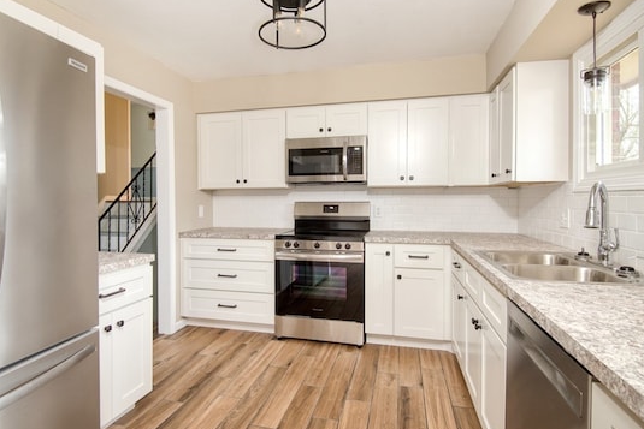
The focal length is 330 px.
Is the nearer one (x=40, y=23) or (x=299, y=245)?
(x=40, y=23)

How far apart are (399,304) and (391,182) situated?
1104 mm

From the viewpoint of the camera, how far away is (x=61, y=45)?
1.14 metres

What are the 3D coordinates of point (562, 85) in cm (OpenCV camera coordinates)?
(158, -85, 226)

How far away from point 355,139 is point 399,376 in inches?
78.7

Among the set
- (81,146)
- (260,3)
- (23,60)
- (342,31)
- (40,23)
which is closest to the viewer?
(23,60)

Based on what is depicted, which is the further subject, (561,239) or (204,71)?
(204,71)

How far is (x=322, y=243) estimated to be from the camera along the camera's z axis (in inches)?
114

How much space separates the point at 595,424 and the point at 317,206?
283 centimetres

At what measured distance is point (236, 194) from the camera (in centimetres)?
379

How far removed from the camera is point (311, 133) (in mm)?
3267

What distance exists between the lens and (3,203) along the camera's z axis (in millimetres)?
892

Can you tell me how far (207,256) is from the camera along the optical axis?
3183mm

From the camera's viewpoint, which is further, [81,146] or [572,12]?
[572,12]

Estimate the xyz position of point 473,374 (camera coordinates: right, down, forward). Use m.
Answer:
(0.86, 0.92, 1.95)

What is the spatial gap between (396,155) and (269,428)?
237cm

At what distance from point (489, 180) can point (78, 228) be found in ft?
9.67

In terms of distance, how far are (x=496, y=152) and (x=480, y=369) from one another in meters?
1.73

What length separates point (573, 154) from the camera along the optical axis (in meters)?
2.19

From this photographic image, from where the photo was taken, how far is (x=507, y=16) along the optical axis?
7.60ft

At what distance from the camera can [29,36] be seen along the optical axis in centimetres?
102

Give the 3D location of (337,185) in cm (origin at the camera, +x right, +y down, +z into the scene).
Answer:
(16, -30, 346)

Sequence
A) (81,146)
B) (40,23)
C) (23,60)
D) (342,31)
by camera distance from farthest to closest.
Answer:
(342,31), (40,23), (81,146), (23,60)
